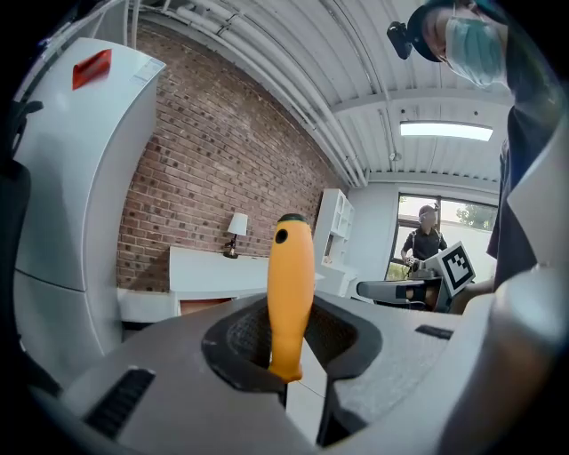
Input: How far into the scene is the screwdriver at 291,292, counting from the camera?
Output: roughly 7 cm
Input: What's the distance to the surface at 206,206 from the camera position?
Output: roughly 101 cm
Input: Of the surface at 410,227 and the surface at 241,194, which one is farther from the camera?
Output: the surface at 410,227
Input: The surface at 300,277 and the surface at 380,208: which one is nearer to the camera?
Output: the surface at 300,277
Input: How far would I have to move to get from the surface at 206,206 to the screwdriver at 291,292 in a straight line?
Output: roughly 115 cm
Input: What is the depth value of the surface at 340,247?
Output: roughly 245 cm
